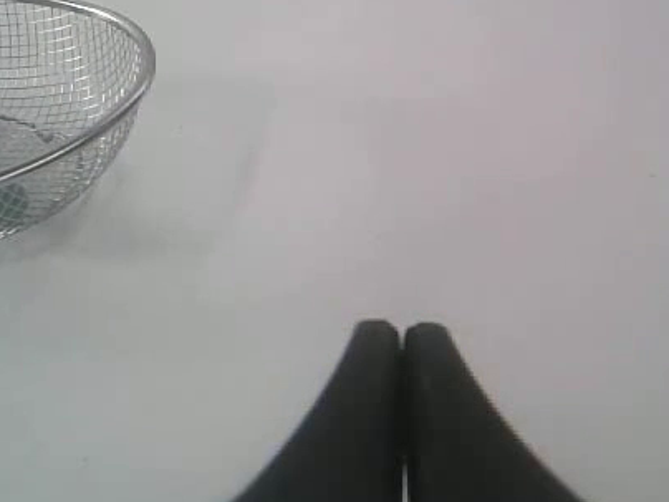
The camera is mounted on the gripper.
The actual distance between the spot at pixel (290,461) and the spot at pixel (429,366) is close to 25 millimetres.
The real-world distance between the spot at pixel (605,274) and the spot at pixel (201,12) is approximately 385 millimetres.
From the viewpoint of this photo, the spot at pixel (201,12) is 616 millimetres away.
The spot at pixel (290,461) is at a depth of 84 millimetres.
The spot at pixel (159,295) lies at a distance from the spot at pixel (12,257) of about 81 millimetres.
